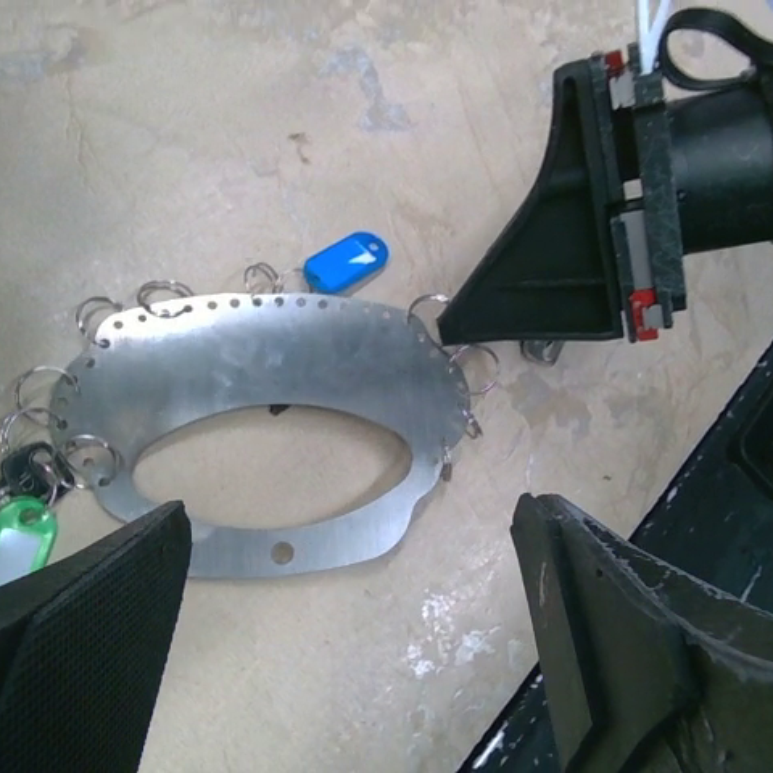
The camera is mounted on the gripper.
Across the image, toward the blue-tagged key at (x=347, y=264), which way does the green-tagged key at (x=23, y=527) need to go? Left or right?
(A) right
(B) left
(A)

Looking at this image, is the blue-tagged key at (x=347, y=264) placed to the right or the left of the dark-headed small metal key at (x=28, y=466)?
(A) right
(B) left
(A)

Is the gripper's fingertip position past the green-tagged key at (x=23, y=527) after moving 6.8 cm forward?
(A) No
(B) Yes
(B)

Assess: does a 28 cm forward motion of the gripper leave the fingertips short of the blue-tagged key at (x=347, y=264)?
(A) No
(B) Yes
(A)

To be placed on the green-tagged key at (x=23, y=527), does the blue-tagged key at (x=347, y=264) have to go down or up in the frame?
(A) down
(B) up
(A)

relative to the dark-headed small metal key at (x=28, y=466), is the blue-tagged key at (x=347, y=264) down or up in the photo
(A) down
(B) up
(B)

